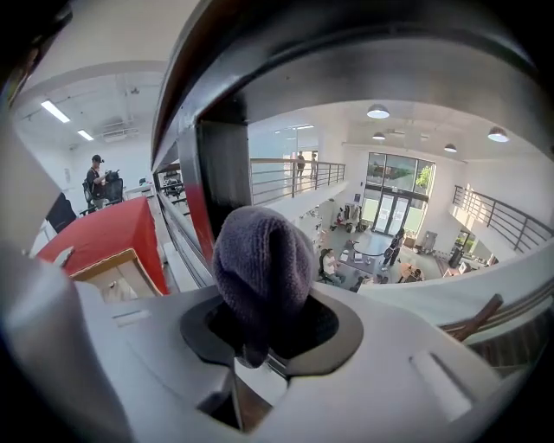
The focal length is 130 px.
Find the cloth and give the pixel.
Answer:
[259,259]

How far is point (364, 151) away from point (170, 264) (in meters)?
6.486

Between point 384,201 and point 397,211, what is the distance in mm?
729

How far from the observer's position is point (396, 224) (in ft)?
14.678

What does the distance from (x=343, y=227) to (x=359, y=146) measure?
3.618m

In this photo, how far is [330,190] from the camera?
366.8cm

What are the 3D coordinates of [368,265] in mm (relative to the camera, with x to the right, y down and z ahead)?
(2308, 1181, 2757)

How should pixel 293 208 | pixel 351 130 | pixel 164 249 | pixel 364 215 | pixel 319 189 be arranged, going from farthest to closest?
pixel 364 215 → pixel 351 130 → pixel 319 189 → pixel 293 208 → pixel 164 249

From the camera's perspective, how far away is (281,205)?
7.226 feet

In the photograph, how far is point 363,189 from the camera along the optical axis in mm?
4903

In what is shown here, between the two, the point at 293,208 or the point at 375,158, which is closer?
the point at 293,208

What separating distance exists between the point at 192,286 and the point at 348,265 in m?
3.283

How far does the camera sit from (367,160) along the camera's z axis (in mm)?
4464

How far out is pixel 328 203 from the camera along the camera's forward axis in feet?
18.989

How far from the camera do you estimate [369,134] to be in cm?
388.4

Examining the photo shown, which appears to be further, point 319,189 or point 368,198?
point 368,198

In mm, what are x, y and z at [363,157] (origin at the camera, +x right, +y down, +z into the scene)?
(3629, -2472, 4502)

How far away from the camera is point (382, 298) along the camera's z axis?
1.085 metres
